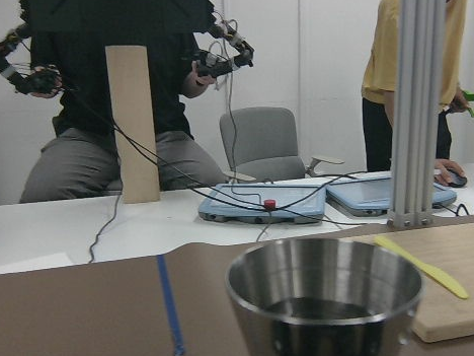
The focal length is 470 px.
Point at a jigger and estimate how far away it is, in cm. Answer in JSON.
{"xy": [324, 307], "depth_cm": 14.6}
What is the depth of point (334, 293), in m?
0.145
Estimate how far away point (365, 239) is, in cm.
66.4
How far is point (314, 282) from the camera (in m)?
0.146
